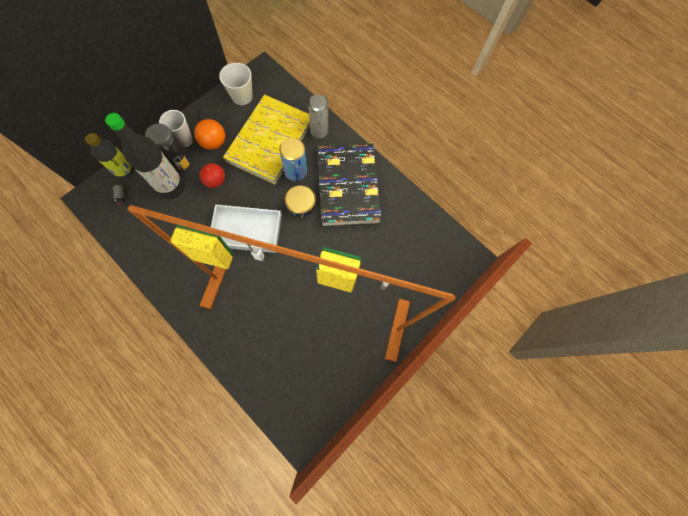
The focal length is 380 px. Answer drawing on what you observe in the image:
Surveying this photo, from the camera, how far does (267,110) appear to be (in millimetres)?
1127

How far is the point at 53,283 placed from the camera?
6.039ft

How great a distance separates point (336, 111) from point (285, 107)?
1.13 metres

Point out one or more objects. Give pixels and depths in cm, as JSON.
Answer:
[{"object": "book", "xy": [348, 185], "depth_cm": 105.9}, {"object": "cup", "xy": [175, 123], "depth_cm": 107.4}, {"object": "sponge", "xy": [202, 247], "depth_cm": 56.4}]

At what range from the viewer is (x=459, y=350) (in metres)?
1.82

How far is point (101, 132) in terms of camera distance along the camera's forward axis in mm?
1361

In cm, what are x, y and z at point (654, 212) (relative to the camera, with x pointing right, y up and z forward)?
(171.0, 24.8, 207.5)

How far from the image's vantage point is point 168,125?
1.06 metres

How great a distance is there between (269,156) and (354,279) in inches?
24.75

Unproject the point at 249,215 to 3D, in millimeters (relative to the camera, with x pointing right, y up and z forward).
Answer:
(-262, 119, 1050)

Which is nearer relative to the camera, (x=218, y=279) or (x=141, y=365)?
(x=218, y=279)

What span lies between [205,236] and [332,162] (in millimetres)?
589

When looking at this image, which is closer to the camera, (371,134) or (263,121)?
(263,121)

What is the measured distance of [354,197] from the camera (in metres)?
1.05

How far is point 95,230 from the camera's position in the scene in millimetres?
1024

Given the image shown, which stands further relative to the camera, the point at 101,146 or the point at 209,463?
the point at 209,463

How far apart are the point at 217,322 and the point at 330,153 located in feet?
1.84

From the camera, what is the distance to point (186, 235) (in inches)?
22.38
